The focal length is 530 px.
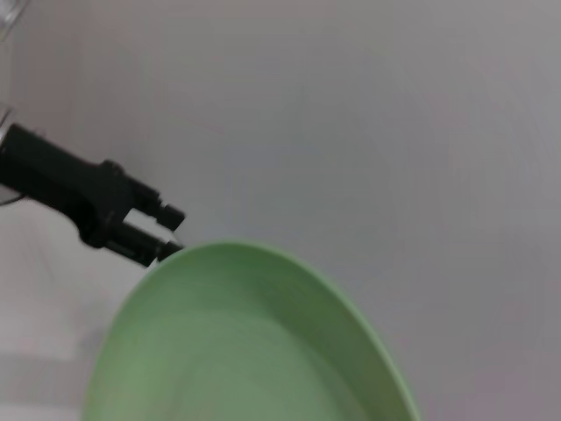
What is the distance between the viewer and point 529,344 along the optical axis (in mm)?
438

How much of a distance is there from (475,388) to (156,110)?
1.865ft

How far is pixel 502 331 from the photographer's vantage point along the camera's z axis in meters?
0.45

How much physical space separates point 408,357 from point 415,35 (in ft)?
1.00

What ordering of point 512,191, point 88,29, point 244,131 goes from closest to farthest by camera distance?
point 512,191, point 244,131, point 88,29

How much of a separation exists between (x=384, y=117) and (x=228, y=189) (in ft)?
0.81

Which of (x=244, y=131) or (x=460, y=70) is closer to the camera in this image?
(x=460, y=70)

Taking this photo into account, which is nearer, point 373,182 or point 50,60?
point 373,182

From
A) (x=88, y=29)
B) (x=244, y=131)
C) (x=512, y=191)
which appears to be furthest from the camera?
(x=88, y=29)

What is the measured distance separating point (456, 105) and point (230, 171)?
0.31m

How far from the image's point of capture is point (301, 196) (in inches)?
23.74

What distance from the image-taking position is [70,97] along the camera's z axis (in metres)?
0.93

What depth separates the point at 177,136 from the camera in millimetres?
758

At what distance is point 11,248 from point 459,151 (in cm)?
45.7

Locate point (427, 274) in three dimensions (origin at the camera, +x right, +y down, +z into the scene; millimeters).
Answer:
(132, 59, 499)

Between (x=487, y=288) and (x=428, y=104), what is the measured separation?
17.2 cm

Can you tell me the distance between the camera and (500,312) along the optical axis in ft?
1.49

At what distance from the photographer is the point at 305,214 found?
23.63 inches

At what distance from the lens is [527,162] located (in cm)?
43.4

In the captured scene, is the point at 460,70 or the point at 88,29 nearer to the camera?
the point at 460,70

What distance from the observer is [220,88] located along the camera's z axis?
27.14 inches

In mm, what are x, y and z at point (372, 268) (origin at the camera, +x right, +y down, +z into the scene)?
(88, 58, 540)

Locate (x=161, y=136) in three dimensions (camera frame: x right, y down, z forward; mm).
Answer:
(-184, -111, 785)
